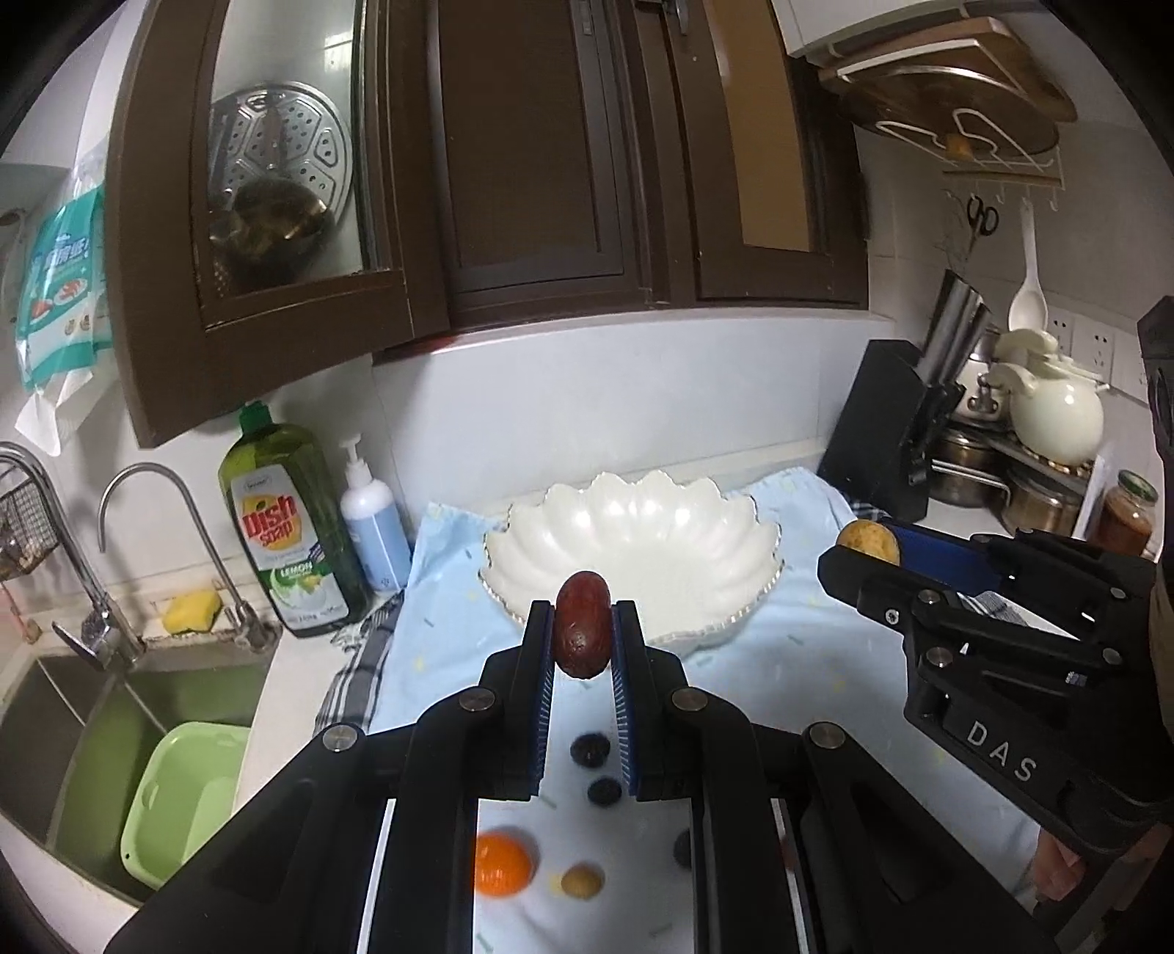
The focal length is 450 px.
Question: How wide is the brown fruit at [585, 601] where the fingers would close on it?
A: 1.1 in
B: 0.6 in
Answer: B

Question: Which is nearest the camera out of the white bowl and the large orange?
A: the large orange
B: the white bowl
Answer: A

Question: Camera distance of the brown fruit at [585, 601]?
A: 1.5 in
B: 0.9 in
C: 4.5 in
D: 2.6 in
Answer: C

